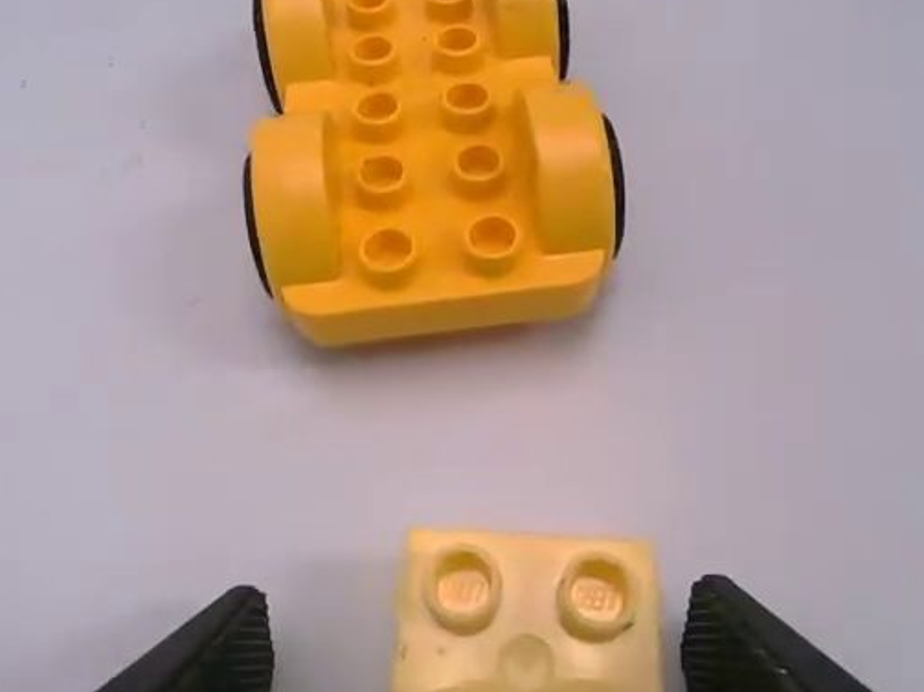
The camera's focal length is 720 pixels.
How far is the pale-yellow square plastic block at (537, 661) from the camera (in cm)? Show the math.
Real size ~ 3.1 cm
Opposite edges: (395, 661), (662, 661)
Size in pixels = 662 - 395 = 267 px
Distance = focal length * real size / size in pixels = 720 * 3.1 / 267 = 8.4 cm
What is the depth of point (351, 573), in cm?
11.0
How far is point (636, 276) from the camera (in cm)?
13.6
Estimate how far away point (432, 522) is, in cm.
11.3
